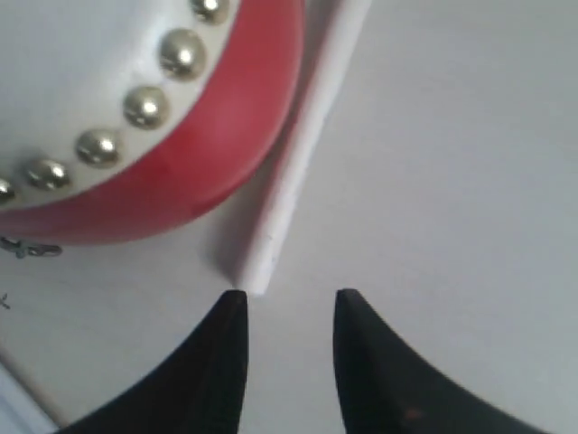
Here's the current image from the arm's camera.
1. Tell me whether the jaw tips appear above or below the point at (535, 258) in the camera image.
In the camera image, the jaw tips are below the point at (535, 258).
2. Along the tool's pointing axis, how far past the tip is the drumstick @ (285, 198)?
7.2 centimetres more.
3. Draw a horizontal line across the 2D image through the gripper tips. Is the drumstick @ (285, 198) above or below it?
The drumstick @ (285, 198) appears above the gripper tips in the 2D image.
